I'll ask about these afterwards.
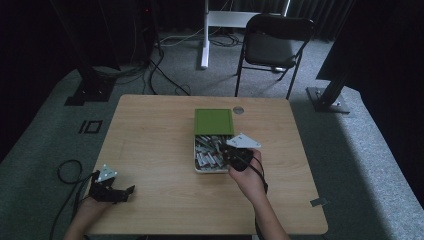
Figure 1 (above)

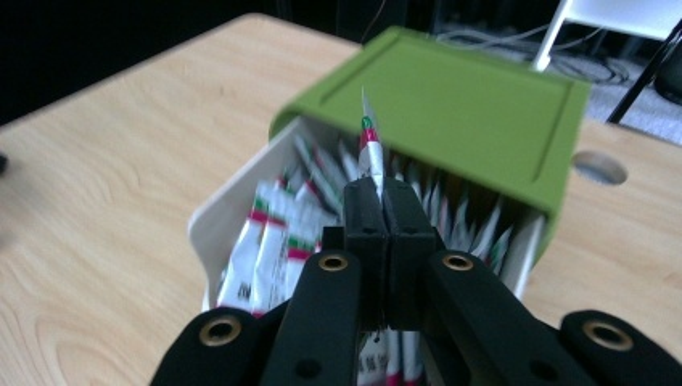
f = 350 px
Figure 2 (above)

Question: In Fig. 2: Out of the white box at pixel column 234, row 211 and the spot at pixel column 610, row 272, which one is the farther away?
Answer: The spot at pixel column 610, row 272

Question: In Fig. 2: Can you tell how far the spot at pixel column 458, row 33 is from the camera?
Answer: ~194.0 cm

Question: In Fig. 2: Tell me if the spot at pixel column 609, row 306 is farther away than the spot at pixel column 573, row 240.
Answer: No

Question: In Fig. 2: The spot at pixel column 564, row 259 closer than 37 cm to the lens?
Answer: Yes

